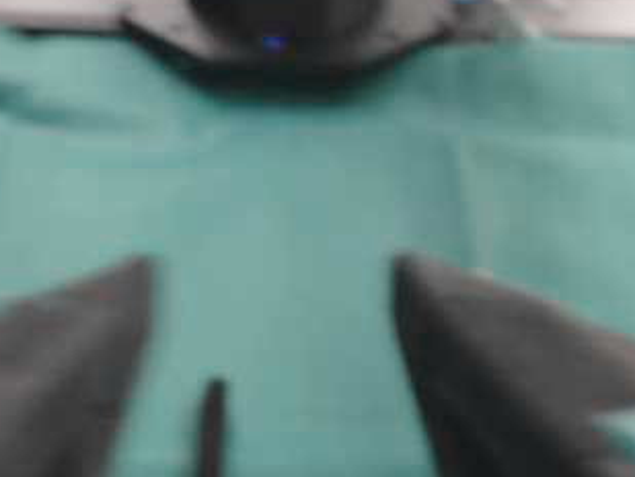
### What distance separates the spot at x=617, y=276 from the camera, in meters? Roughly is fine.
About 0.58 m from the camera.

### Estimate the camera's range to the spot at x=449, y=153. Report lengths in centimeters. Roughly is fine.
Its depth is about 67 cm.

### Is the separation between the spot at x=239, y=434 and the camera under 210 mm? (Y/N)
N

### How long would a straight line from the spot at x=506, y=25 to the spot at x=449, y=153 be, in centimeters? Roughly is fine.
Around 14 cm.

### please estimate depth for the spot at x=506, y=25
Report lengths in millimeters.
Close to 777 mm.

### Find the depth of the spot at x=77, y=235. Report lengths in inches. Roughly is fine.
It's 23 in away.

